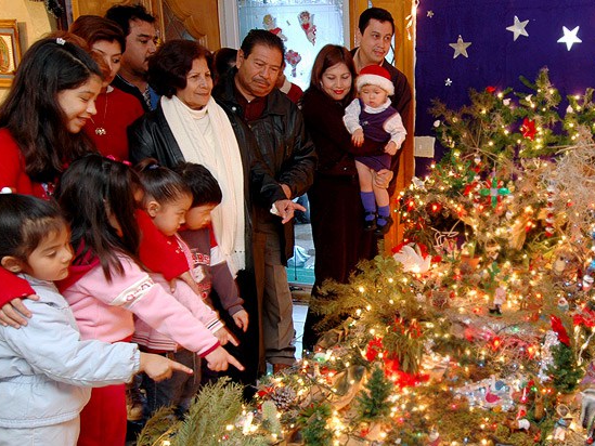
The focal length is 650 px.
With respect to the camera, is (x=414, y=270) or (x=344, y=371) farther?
(x=414, y=270)

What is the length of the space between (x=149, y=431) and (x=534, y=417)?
1.18 m

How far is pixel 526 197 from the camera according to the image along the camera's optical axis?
10.3ft

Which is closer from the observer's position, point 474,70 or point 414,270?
point 414,270

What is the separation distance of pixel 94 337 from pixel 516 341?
5.03 ft

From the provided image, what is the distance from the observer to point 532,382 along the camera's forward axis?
2.10 m

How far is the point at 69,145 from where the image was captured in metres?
2.03

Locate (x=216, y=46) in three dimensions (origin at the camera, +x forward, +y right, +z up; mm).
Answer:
(4770, -592, 1290)

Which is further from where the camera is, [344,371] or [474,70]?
[474,70]

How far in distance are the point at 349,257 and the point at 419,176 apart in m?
1.06

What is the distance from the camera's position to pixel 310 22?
4737 mm

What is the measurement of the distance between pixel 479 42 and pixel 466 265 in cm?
183

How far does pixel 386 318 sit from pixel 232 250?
2.25ft

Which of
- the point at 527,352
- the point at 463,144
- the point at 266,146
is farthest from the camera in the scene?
the point at 463,144

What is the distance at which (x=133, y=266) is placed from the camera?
1927mm

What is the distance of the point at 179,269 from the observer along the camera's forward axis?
217 centimetres

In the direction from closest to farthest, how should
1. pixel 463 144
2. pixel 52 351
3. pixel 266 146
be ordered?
pixel 52 351, pixel 266 146, pixel 463 144

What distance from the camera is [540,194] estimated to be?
305 cm

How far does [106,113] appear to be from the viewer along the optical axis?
263 centimetres

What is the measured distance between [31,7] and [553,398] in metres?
3.55

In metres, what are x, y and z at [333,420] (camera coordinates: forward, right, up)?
(2.06, 0.11, -0.62)

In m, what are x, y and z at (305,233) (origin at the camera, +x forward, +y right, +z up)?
(5.23, 0.06, -0.08)

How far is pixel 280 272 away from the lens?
312 centimetres
